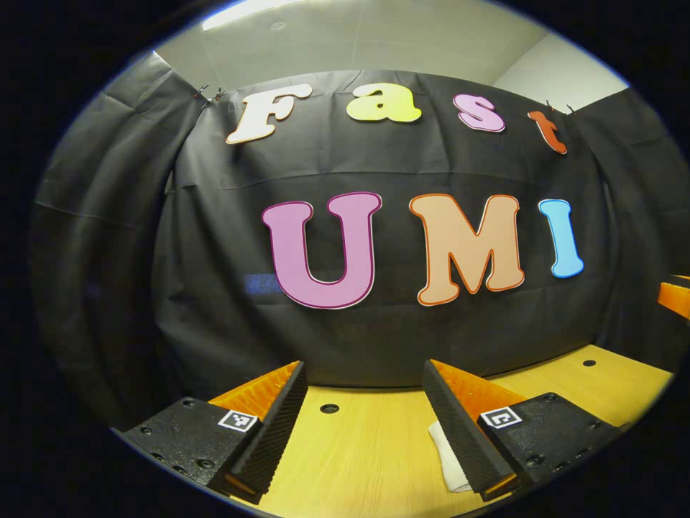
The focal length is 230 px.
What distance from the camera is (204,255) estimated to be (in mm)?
568

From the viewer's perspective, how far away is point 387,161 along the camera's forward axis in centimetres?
54.2

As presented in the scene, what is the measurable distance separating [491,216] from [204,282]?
816 mm

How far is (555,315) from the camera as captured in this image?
0.46 m

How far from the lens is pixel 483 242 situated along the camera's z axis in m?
0.51

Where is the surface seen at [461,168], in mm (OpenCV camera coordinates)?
(316, -287, 531)

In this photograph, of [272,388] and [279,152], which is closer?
[272,388]

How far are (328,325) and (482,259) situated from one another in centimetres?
43.8

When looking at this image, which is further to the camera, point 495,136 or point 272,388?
point 495,136

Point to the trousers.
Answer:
(445,453)

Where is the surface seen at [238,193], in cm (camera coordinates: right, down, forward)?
(-29.6, -20.2, 56.3)

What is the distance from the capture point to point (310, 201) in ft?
1.80

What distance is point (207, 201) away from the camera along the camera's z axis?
555mm

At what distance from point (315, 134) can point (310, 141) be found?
29 millimetres

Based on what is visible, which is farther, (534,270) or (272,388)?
(534,270)

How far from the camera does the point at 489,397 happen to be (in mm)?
73

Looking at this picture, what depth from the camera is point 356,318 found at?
1.804ft

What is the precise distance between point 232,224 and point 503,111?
102.8cm
